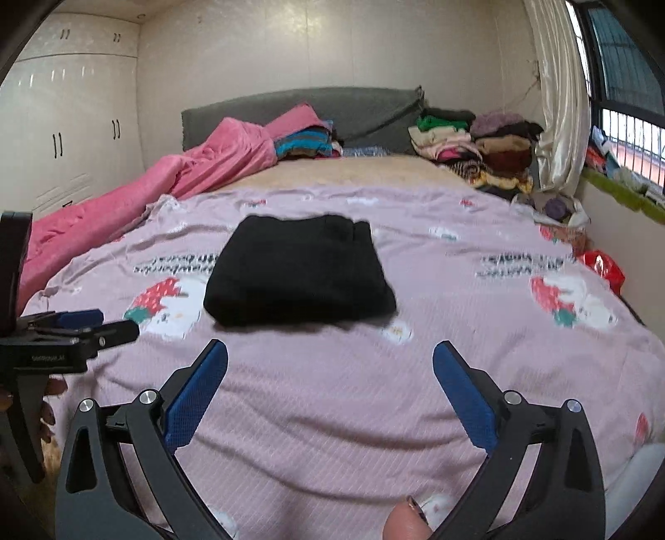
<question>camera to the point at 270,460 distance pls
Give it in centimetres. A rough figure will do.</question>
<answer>Close to 14 centimetres.</answer>
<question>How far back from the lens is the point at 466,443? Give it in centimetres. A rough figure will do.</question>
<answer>It's 14 centimetres away.</answer>
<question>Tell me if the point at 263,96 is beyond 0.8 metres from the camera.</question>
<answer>Yes.</answer>
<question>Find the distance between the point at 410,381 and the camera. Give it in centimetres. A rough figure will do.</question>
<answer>Looks like 19 centimetres.</answer>
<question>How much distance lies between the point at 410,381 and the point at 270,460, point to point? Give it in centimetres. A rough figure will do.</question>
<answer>They're about 13 centimetres apart.</answer>
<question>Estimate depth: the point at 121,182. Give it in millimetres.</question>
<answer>About 1880 millimetres.</answer>
